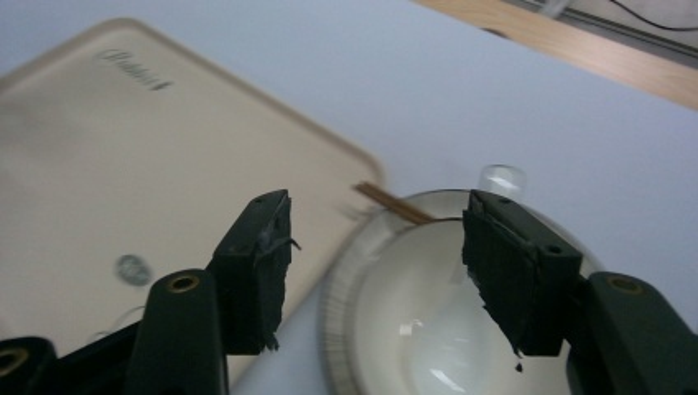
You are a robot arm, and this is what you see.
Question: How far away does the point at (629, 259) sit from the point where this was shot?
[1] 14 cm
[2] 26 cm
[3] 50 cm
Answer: 2

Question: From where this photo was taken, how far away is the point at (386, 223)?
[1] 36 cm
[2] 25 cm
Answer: 2

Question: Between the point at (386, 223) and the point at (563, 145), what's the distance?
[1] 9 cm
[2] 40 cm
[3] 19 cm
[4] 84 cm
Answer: 3

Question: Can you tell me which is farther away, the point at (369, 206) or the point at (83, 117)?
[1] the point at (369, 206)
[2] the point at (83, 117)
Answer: 2

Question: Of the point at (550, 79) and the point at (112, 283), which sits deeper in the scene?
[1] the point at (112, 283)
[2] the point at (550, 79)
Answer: 2

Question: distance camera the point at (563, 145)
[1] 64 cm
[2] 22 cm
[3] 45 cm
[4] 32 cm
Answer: 4

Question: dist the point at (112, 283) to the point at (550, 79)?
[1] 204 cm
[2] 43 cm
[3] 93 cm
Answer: 2

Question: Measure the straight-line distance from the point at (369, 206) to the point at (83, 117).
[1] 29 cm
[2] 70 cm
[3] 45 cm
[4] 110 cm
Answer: 1

